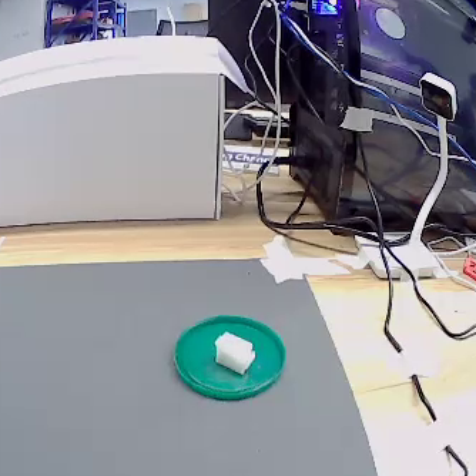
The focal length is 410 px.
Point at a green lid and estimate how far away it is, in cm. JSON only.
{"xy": [257, 375], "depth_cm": 29.5}
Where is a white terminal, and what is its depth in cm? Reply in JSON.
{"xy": [233, 351], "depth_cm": 30.2}
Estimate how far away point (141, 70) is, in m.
0.389
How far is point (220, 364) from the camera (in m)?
0.306
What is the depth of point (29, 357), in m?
0.312
